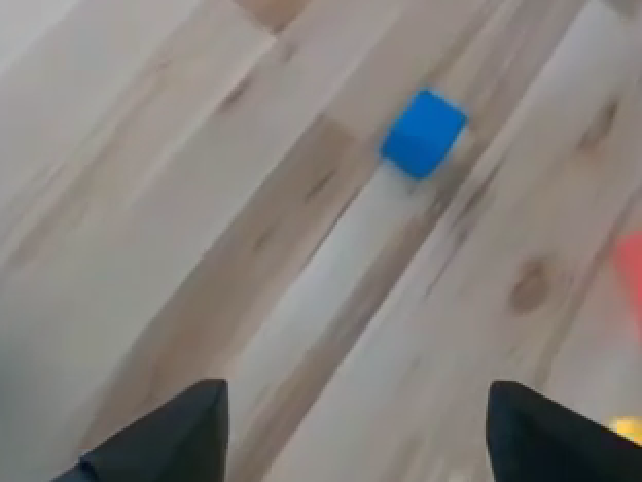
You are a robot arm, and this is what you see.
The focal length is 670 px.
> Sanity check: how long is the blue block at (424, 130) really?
My estimate is 4.3cm.
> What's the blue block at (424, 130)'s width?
Probably around 3.0cm.
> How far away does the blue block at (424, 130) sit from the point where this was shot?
The blue block at (424, 130) sits about 34.6cm away.
